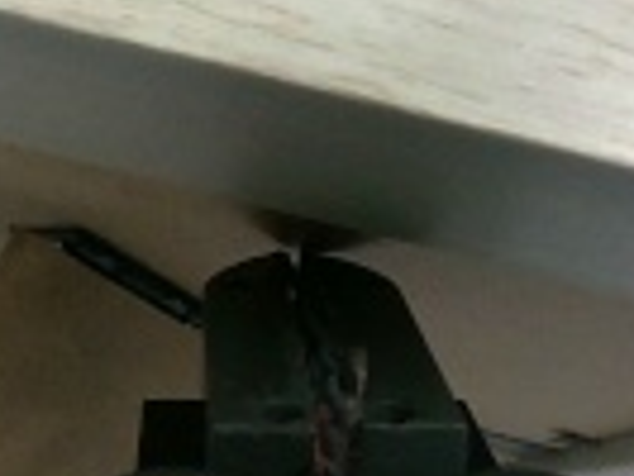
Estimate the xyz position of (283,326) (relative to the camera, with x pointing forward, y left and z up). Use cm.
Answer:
(9.8, 0.3, -0.8)

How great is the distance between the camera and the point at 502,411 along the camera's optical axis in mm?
208

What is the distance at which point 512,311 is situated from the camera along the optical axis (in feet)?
0.515

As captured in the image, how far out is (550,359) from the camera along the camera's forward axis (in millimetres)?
175

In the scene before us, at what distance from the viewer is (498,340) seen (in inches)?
6.73

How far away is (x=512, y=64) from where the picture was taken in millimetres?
91

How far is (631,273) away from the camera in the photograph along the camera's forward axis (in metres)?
0.107

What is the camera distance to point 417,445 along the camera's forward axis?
0.081 metres

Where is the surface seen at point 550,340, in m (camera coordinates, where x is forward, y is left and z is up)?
(0.166, -0.036, -0.016)

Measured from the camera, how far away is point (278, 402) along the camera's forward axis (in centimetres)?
8.4

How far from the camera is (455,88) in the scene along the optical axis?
8.9 centimetres

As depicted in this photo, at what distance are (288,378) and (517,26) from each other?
36 millimetres

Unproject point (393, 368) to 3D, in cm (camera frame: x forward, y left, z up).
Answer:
(8.9, -0.6, -1.1)
